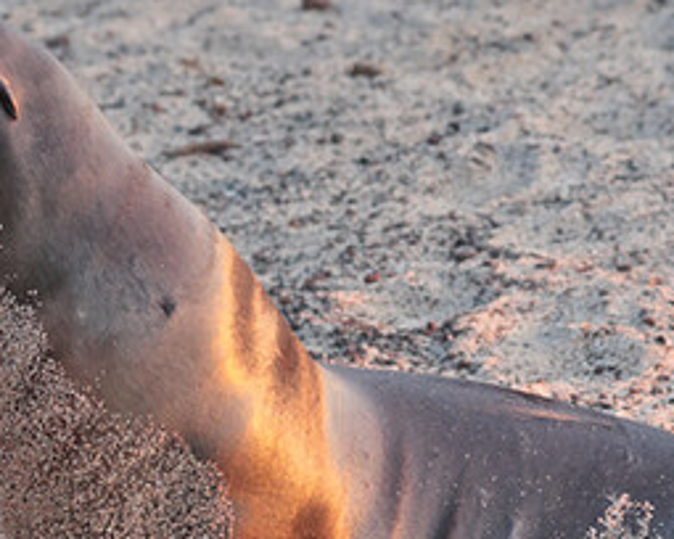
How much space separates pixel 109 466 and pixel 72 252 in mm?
310

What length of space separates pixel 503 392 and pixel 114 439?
41.7 inches

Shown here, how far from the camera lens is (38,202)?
222 inches

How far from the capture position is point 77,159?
569 cm

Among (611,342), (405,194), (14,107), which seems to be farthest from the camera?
(405,194)

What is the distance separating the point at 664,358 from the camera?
838 cm

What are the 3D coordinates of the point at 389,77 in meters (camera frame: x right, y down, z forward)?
(0.15, -0.53, 11.50)

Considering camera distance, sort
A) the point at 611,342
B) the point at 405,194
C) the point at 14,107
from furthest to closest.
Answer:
the point at 405,194, the point at 611,342, the point at 14,107

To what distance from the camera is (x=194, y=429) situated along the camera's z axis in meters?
5.70

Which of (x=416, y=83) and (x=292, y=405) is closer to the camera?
(x=292, y=405)

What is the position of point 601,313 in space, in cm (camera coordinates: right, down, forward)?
(55, 9, 875)

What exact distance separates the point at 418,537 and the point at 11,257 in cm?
82

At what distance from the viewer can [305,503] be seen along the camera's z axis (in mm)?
5829

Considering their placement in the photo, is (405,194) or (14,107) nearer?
(14,107)

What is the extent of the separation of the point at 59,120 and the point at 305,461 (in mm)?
595

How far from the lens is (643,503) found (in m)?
6.24

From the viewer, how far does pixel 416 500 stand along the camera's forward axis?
240 inches

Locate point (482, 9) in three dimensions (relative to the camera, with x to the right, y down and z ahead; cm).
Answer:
(42, -76, 1223)

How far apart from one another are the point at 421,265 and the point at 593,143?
1.22 metres

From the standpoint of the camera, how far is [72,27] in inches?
491

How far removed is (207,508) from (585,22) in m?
6.26

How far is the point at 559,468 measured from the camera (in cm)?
627

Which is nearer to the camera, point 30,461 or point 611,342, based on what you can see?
point 30,461
